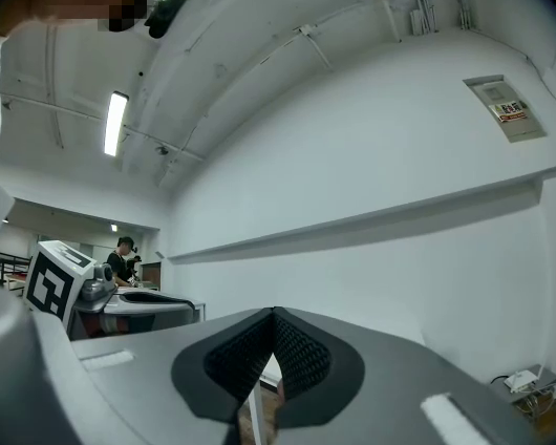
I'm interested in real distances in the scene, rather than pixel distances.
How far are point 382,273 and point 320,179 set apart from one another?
0.72m

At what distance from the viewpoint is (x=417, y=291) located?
675mm

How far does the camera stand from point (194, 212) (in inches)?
93.37

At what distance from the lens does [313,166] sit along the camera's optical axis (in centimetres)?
111.8

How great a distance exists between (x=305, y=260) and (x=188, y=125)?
2640mm

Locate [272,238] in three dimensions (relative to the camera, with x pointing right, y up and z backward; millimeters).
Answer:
(-52, -147, -1420)

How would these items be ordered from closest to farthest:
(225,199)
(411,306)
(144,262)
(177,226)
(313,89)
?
1. (411,306)
2. (313,89)
3. (225,199)
4. (177,226)
5. (144,262)

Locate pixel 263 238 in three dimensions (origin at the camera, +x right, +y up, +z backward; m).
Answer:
(-0.125, -0.143, -1.381)

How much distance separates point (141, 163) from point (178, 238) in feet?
6.83

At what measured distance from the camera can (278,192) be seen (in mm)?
1278

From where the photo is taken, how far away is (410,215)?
2.576 ft

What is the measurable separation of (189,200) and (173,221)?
93.8 centimetres

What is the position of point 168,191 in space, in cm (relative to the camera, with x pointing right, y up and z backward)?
(-284.3, 83.5, -361.8)

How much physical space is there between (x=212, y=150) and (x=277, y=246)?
2094 mm

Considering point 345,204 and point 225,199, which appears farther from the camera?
point 225,199

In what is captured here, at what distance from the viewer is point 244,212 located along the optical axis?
1.50 meters

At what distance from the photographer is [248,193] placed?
1541 millimetres

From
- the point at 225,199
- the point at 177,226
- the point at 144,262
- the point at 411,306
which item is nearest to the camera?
the point at 411,306

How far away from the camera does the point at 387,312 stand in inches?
29.38

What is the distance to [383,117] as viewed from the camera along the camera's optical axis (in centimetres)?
83.9

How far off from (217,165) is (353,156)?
1.89 m

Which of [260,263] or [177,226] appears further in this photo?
[177,226]

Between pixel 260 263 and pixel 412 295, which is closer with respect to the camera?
pixel 412 295
